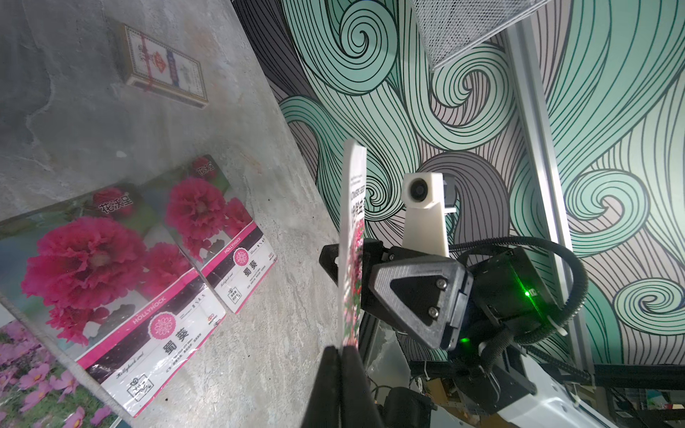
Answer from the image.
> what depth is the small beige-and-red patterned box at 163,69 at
Approx. 28.9 cm.
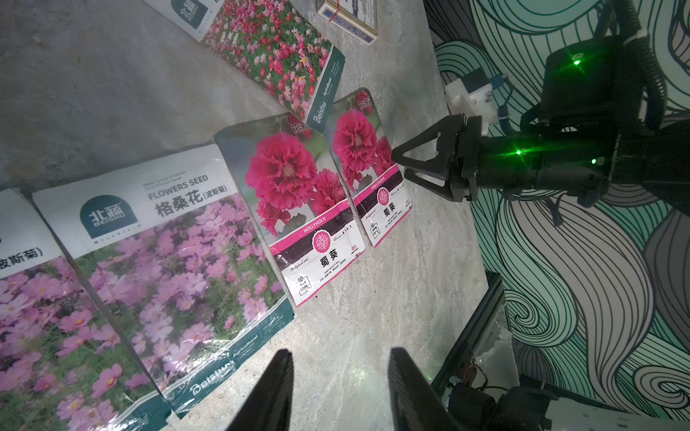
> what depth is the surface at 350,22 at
Approx. 30.3 cm.
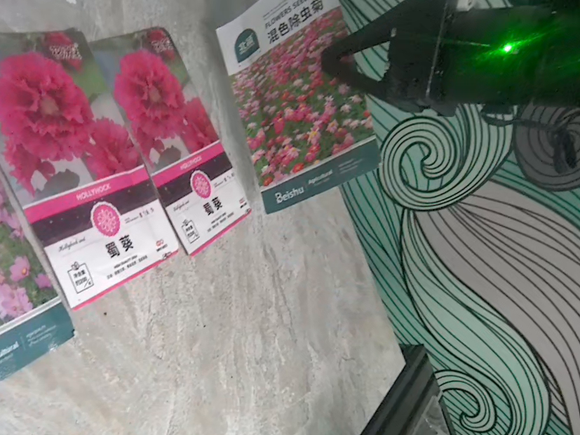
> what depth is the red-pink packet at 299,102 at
Approx. 46.3 cm.
